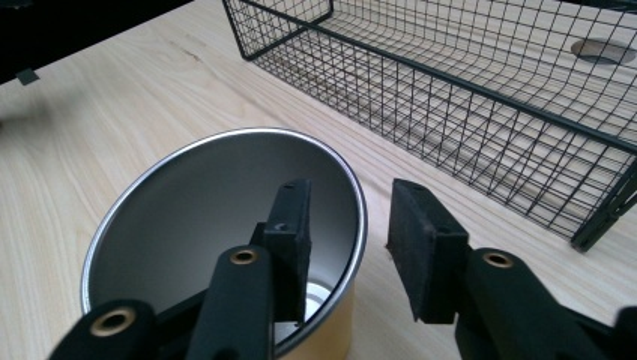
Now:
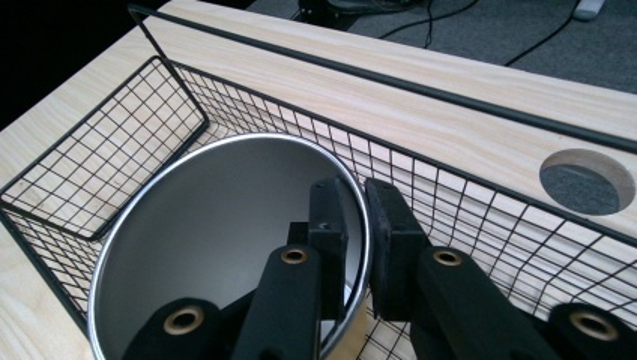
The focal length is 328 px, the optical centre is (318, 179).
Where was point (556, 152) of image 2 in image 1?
[582, 40]
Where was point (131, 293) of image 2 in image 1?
on the gripper
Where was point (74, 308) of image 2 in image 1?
[292, 19]
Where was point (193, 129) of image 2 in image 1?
[319, 17]
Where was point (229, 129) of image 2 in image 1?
[347, 18]
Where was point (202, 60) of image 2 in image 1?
out of view
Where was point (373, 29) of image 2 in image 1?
hidden
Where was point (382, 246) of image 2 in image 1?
on the gripper
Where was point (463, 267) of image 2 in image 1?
on the gripper
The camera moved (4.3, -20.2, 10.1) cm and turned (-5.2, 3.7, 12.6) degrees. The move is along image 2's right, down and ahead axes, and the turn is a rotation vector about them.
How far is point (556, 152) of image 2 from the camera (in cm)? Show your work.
Match in image 1: (582, 40)
Lens distortion: small
With the camera's turn undone = (582, 40) rotated by (5.2, -3.7, -12.6) degrees = (522, -42)
Parallax in y = -42 − 152 = -194 px
Pixels from centre = -42 − 179 = -221 px
Depth = (focal length × move down − pixels from centre × move ahead) ÷ parallax = (328 × (-20.2) − (-221) × 10.1) ÷ (-194) = (-6625.6 − (-2232.1)) ÷ (-194) = -4393.5 ÷ (-194) = 22.6 cm
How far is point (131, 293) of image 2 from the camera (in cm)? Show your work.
Match in image 1: it moves with the camera, so can't triangulate
Depth ≈ 8.7 cm
